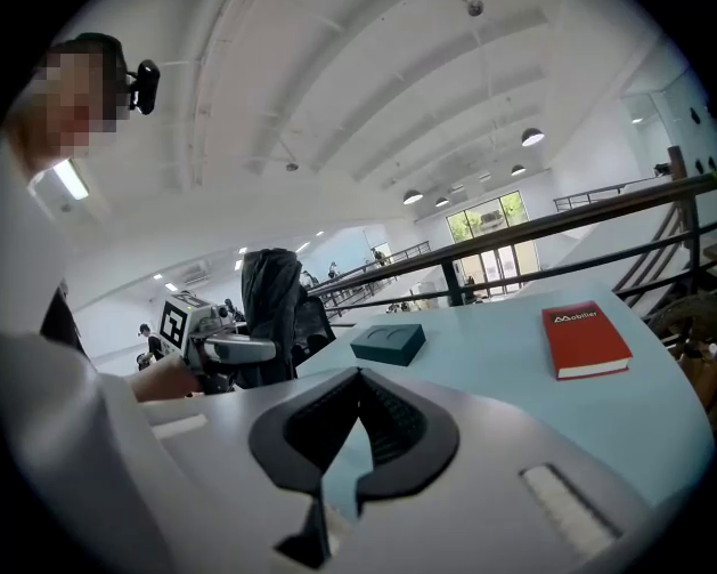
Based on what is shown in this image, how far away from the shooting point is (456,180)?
5.057 m

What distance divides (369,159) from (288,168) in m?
2.698

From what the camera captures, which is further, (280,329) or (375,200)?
(375,200)

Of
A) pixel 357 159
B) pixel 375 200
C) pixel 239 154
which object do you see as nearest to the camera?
pixel 239 154

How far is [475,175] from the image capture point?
453.9 cm

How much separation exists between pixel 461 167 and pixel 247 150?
6116 millimetres

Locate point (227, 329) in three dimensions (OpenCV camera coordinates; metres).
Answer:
(-0.200, 0.065, 0.222)

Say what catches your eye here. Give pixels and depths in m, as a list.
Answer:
- umbrella [270, 298]: 0.198 m

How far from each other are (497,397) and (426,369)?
210 millimetres

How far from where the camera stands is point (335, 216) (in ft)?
14.858

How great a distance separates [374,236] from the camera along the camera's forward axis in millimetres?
6285

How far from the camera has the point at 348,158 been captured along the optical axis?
3675 millimetres

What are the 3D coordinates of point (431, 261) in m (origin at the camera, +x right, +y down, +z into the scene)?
(0.379, -0.130, 0.843)

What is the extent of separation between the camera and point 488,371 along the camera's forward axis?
0.333 metres

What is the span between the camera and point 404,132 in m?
3.133

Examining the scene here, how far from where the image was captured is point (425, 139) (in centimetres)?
339.7

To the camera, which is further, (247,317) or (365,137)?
(365,137)

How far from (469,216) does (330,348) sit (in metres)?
7.445
